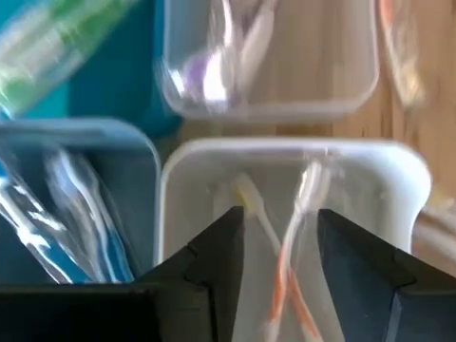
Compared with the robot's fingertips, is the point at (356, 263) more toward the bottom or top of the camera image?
bottom
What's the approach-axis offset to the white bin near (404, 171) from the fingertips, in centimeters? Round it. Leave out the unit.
6
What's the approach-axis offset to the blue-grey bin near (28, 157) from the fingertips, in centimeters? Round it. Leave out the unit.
10
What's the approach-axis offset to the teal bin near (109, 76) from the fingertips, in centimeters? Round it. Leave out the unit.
15
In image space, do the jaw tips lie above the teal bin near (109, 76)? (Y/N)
N
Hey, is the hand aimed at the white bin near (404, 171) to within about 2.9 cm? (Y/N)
N
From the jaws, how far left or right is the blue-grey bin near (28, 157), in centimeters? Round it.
16 to the left
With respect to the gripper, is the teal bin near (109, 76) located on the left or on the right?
left
